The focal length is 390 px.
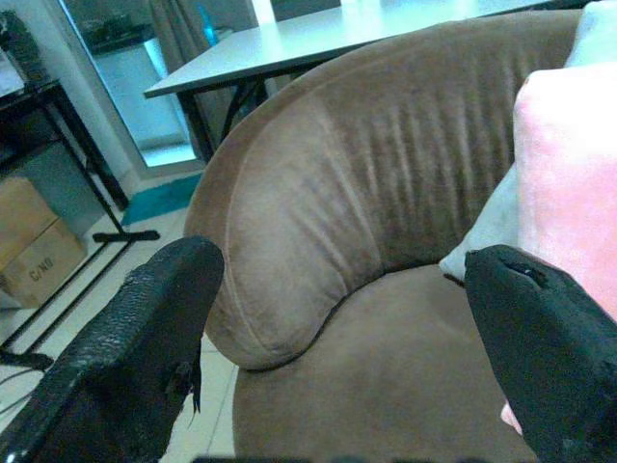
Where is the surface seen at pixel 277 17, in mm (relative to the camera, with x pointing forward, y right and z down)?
(1302, -131, -711)

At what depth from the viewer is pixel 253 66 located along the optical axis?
79.9 centimetres

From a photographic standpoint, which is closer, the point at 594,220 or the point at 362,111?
the point at 594,220

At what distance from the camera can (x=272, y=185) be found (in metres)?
0.56

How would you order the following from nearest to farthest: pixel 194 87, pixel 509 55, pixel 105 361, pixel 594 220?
pixel 105 361 → pixel 594 220 → pixel 509 55 → pixel 194 87

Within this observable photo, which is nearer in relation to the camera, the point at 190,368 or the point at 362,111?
the point at 190,368

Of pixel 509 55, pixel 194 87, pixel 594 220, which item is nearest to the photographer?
pixel 594 220

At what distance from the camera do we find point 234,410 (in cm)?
58.8

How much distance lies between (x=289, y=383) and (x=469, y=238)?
0.34m

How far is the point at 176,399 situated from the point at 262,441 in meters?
0.51

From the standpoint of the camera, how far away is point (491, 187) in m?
0.62

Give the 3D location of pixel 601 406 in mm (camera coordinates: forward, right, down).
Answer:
(65, 47, 29)

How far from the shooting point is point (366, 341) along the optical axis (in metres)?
0.58

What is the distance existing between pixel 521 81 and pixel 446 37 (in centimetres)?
13.4

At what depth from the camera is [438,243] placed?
665mm

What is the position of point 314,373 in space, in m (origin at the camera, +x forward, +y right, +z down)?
(0.561, -0.002, 0.203)

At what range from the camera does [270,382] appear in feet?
1.90

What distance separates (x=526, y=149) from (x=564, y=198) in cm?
6.2

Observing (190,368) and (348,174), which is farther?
(348,174)

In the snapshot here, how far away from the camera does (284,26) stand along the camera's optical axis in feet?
3.75

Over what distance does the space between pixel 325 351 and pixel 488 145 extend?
39.8cm

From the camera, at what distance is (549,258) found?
1.168 feet

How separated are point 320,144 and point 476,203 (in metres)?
0.27
